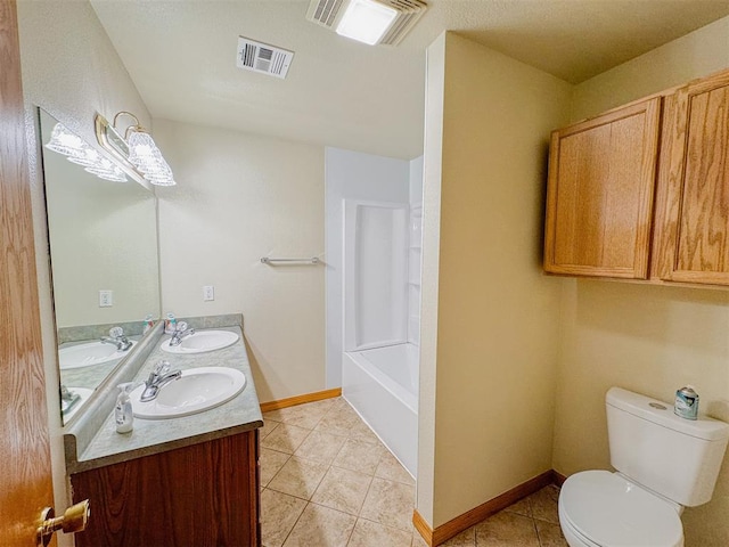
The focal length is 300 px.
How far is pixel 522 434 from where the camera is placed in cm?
178

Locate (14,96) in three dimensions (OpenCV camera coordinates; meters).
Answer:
(-0.67, -0.34, 0.58)

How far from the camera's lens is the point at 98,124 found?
4.16ft

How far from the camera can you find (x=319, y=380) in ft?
9.77

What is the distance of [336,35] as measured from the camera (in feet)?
4.56

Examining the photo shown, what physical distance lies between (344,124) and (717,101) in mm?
1946

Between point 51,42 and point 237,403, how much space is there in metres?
1.38

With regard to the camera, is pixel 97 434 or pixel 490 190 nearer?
pixel 97 434

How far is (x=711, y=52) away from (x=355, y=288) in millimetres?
2650

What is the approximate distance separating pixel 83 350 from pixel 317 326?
1903mm

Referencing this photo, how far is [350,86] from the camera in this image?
1.79 meters

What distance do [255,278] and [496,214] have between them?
1982 millimetres

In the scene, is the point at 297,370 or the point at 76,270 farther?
the point at 297,370

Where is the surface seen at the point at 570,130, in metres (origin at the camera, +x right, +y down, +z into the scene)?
(1.03, -0.72, 1.52)

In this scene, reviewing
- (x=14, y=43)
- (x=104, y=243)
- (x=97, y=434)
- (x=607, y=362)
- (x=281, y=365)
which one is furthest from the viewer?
(x=281, y=365)

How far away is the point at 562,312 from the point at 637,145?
0.98 metres

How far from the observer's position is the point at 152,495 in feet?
3.47

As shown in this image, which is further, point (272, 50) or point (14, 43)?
point (272, 50)

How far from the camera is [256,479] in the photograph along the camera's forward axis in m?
1.21

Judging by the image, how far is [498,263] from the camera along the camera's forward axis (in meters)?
1.59

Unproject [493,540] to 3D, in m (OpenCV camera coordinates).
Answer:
(0.66, 1.36, 1.55)

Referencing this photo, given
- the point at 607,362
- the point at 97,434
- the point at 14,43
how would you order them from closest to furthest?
the point at 14,43 → the point at 97,434 → the point at 607,362

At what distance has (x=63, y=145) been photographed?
3.30 feet
